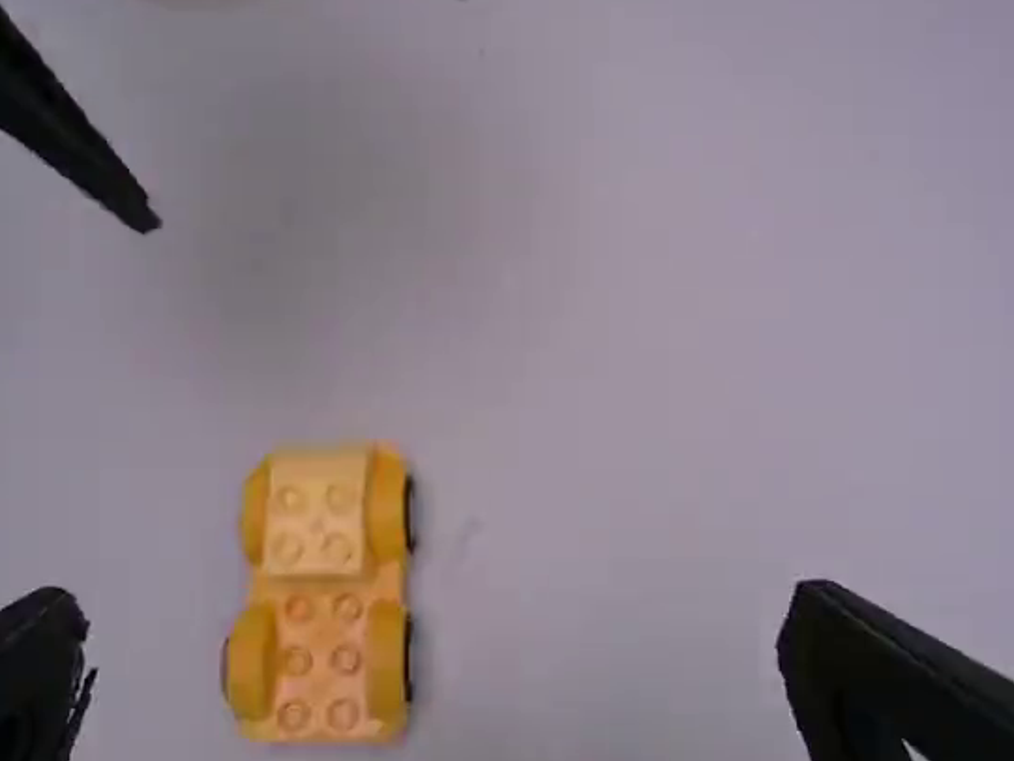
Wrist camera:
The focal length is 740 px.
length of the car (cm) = 9.2
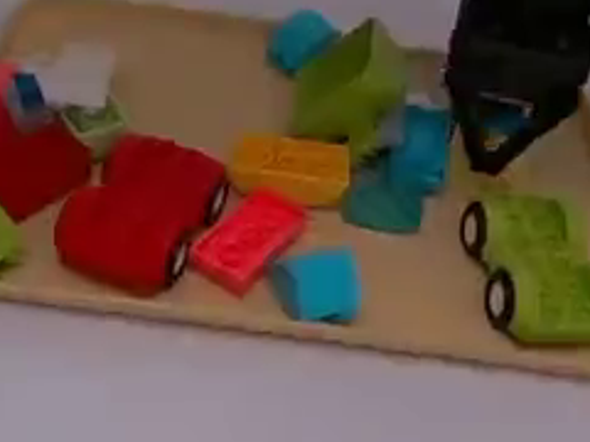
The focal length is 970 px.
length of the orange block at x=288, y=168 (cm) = 6.1
